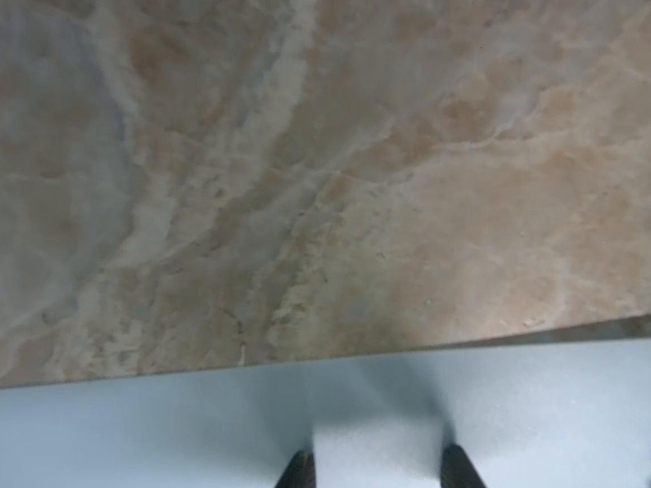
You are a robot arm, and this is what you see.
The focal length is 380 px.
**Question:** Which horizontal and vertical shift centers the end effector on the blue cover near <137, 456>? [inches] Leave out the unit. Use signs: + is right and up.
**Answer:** -2.4, +0.0

